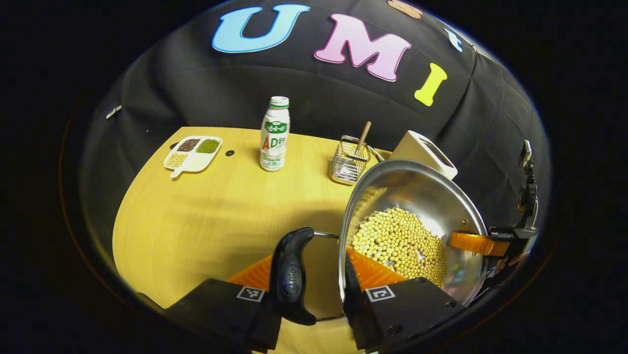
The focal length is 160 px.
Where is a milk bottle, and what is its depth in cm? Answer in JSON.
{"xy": [274, 135], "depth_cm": 31.7}
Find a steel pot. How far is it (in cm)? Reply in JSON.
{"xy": [416, 191], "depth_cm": 21.9}
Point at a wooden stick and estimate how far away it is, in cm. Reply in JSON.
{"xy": [364, 135], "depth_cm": 41.1}
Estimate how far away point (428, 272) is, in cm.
15.0
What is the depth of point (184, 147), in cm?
34.8
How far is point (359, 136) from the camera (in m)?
0.70
